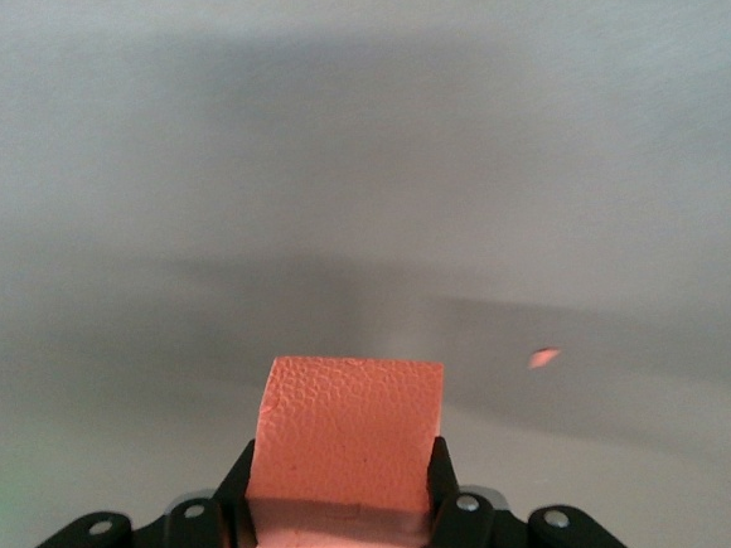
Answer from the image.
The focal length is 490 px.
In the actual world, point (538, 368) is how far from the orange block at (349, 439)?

5.9 inches

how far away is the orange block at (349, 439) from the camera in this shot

5.3 inches

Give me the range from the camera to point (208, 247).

10.6 inches

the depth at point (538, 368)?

9.9 inches

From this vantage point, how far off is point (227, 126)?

9.4 inches

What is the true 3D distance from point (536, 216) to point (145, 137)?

7.8 inches

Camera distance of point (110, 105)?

9.8 inches

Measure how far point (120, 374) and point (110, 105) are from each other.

6.9 inches

